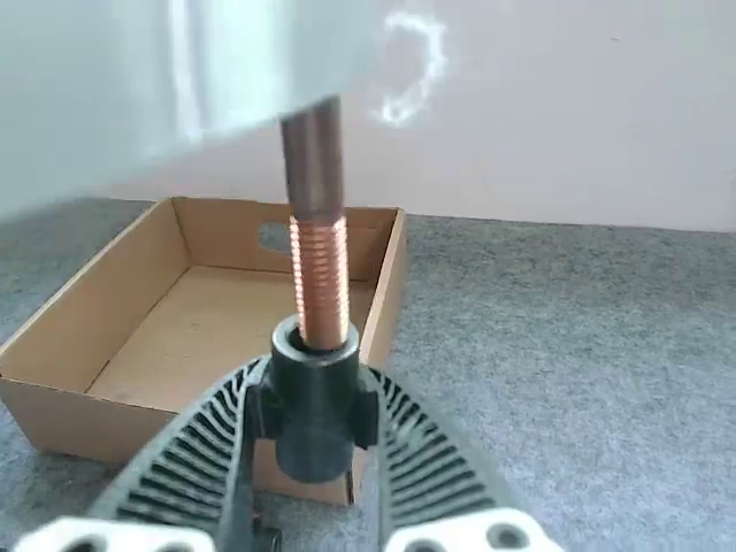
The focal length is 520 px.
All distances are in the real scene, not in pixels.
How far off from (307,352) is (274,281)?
0.324 meters

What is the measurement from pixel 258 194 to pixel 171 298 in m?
0.142

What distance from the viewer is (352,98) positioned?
0.425 m

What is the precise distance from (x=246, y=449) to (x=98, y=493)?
240mm

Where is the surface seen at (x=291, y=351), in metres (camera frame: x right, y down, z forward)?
(-0.017, 0.015, 0.102)

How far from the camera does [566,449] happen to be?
0.285m

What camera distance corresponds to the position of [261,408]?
0.360 feet

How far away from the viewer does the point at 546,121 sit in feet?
1.342

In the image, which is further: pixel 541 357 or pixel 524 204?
pixel 524 204

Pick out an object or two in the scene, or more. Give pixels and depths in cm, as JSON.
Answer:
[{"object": "black sleeve", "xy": [314, 414], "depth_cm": 10.5}, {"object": "box", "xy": [196, 312], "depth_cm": 39.3}]

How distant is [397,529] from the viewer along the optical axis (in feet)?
0.250

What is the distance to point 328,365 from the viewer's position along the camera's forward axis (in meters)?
0.100

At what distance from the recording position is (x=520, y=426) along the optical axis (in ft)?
0.975

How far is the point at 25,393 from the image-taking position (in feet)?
0.859

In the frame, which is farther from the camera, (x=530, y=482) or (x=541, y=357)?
(x=541, y=357)

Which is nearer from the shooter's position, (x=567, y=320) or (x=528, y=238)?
(x=567, y=320)

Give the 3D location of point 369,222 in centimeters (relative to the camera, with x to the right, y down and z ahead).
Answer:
(-0.5, -3.8, 37.3)

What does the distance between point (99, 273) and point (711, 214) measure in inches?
18.42
